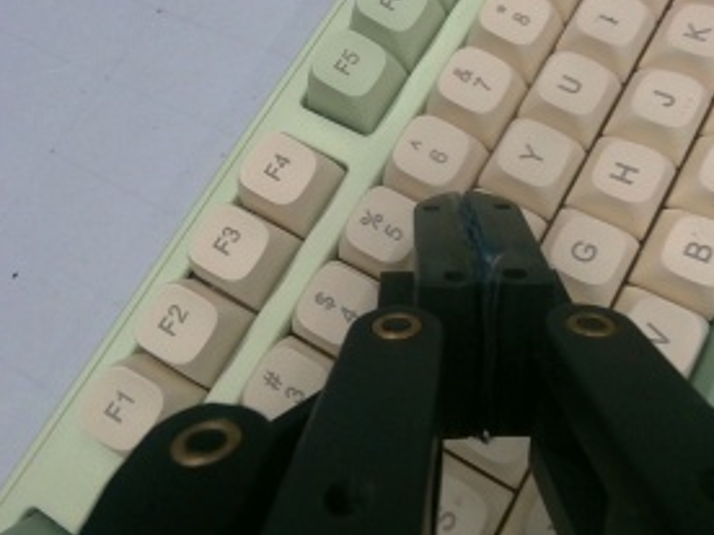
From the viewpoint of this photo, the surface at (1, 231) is 19.3 centimetres away.
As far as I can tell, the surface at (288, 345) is 11.3 centimetres from the camera.
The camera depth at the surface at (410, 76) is 13.2 centimetres.
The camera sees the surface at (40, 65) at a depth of 21.3 centimetres.
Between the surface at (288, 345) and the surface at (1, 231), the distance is 12.9 centimetres.
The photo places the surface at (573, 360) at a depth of 6.7 centimetres.
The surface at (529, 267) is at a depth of 8.1 centimetres.
